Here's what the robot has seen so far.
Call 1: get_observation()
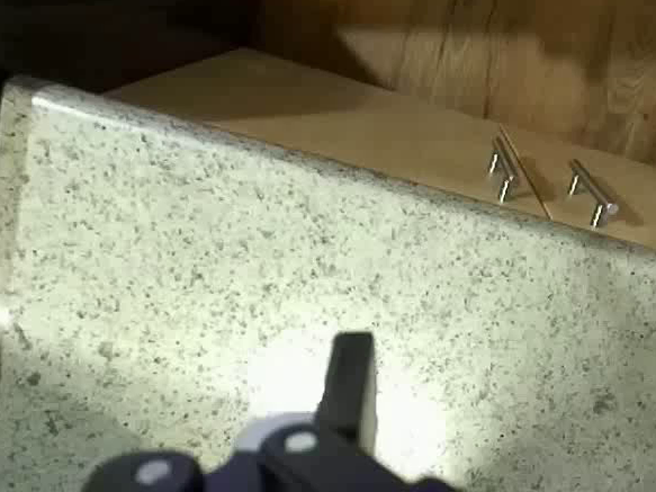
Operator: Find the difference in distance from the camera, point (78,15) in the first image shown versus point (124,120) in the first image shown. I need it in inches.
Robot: 3.8
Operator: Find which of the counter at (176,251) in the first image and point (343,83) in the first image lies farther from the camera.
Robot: point (343,83) in the first image
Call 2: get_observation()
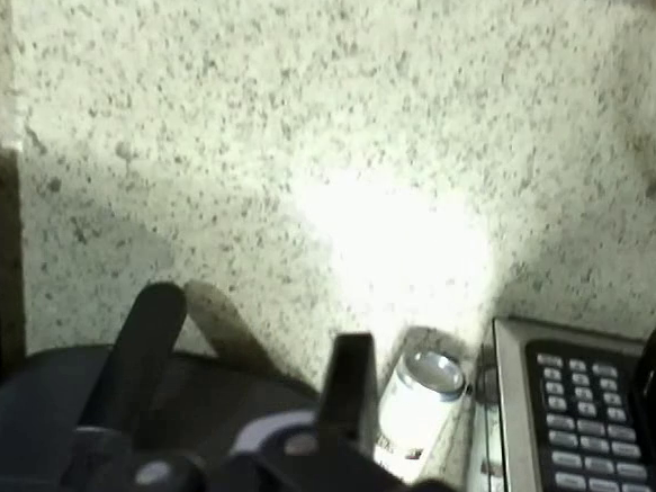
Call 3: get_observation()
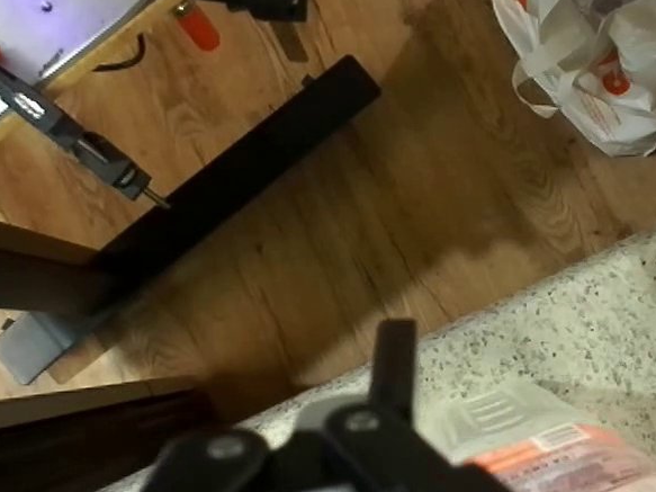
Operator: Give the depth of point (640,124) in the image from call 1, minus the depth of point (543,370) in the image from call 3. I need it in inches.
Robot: 35.6
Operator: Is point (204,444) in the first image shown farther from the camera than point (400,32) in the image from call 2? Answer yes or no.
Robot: Yes
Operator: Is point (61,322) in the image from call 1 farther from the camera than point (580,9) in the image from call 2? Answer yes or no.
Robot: Yes
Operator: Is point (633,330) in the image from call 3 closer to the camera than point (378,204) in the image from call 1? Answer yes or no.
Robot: Yes
